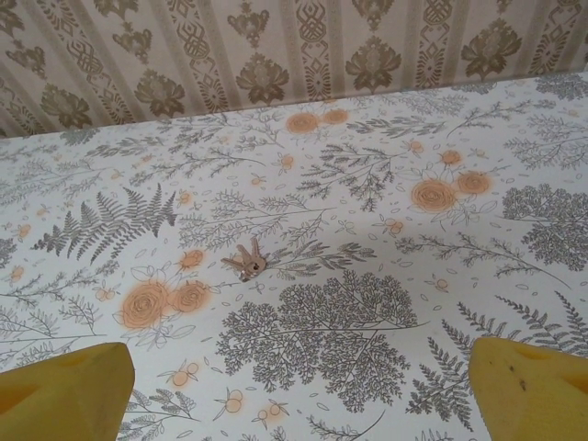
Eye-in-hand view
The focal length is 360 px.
The distance from the spot at 424,169 to the key @ 246,265 is 20 centimetres.
The key @ 246,265 sits 32 centimetres from the camera.
A straight line from the spot at 411,246 to the spot at 506,344 would be 23 centimetres long.
Seen from the camera, the spot at 302,112 lies at a depth of 45 centimetres.
